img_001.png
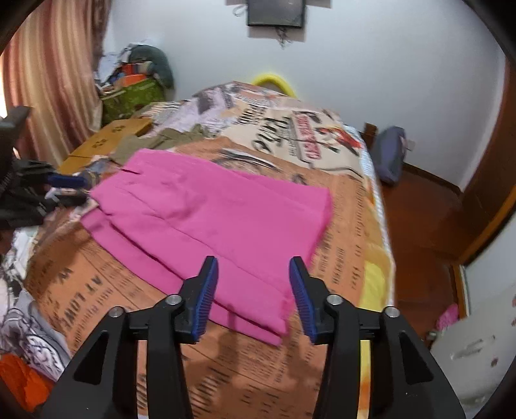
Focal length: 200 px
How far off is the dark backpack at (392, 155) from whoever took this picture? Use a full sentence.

The estimated depth of the dark backpack at (392, 155) from the camera is 1.142 m.

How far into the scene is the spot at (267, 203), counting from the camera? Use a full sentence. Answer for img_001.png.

By my estimate, the spot at (267, 203) is 0.304 m from the camera.

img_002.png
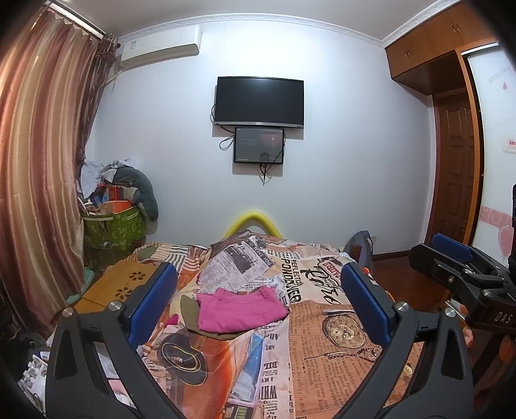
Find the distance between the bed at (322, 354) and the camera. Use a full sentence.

The camera depth at the bed at (322, 354) is 0.335 m.

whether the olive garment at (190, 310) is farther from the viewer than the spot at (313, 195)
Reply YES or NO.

NO.

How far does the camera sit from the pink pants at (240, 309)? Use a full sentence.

The camera depth at the pink pants at (240, 309) is 0.544 m.

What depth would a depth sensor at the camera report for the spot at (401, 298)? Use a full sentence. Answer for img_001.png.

The spot at (401, 298) appears at a camera distance of 0.717 m.

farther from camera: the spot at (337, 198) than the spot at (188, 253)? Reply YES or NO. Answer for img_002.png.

YES.

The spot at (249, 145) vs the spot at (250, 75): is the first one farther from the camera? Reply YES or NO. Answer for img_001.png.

NO.

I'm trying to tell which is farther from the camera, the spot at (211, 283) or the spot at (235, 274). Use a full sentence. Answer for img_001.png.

In terms of distance to the camera, between the spot at (211, 283) and the spot at (235, 274) the larger belongs to the spot at (235, 274).

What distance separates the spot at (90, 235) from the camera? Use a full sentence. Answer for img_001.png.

By my estimate, the spot at (90, 235) is 0.199 m from the camera.

